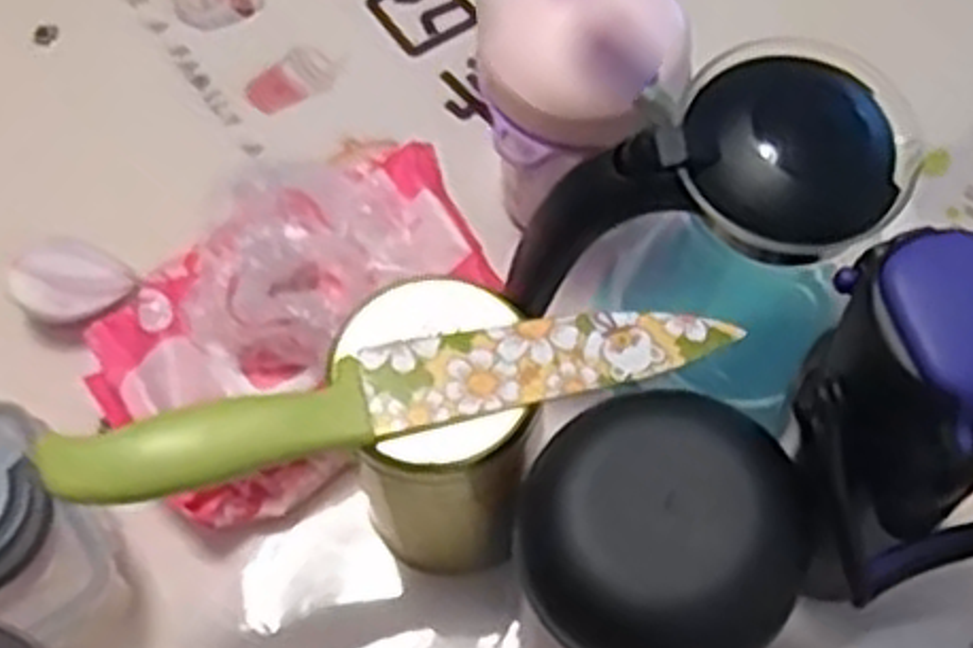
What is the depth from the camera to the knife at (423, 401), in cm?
48.5
